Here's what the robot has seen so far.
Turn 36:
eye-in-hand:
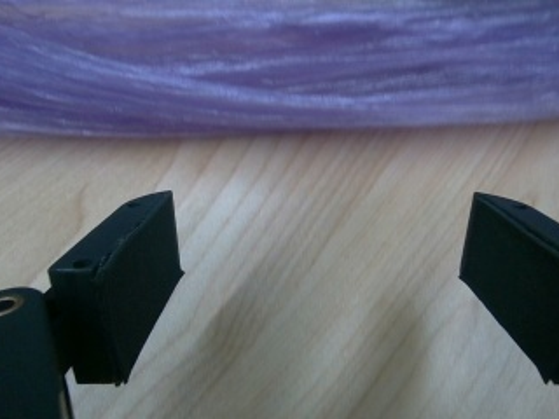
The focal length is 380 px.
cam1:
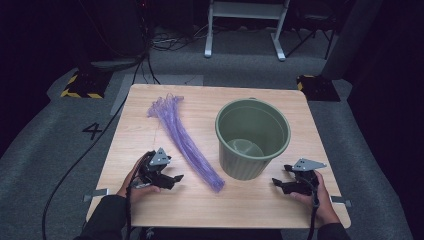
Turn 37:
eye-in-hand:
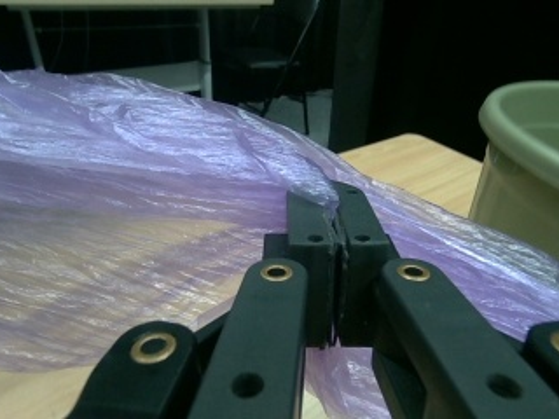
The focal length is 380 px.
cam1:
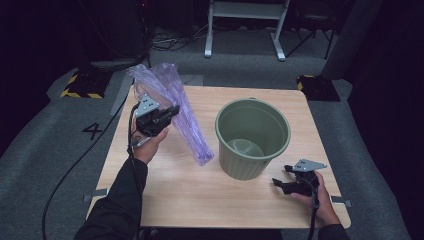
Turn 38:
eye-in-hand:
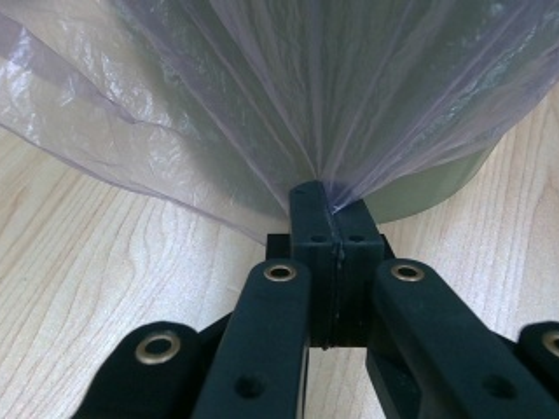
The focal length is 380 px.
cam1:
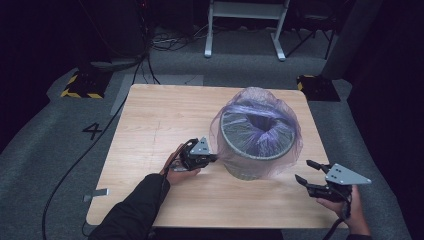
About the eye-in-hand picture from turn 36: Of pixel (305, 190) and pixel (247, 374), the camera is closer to pixel (247, 374).
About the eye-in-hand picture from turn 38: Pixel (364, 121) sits 4 inches from the camera.
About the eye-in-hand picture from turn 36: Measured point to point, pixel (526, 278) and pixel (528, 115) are 4 inches apart.
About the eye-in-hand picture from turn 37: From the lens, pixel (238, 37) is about 90 inches away.
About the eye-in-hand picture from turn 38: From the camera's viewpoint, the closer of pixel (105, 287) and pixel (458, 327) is pixel (458, 327).
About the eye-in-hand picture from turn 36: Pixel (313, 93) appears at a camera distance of 6 inches.
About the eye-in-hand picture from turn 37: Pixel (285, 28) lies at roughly 84 inches from the camera.
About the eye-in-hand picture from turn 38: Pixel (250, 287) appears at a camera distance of 3 inches.
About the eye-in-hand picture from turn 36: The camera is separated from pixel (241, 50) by 6 inches.
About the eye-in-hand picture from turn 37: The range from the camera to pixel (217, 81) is 87 inches.
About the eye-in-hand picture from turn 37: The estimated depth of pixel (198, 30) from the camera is 80 inches.
